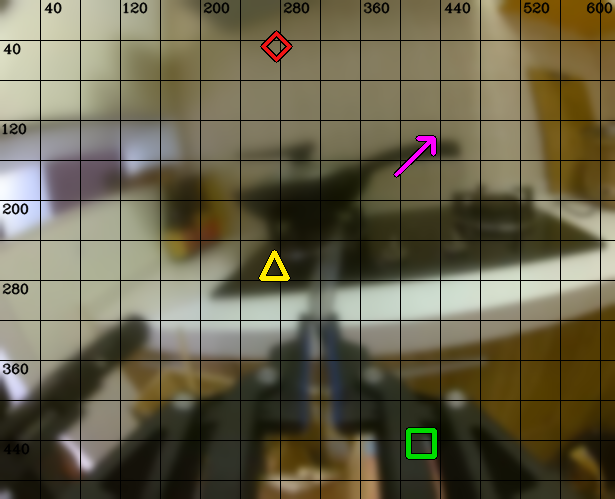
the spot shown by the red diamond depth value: 709 millimeters.
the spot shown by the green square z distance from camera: 47 millimeters.
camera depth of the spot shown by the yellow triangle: 527 millimeters.
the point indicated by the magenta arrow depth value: 713 millimeters.
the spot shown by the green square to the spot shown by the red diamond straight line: 997 millimeters.
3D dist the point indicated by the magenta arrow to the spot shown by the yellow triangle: 615 millimeters.
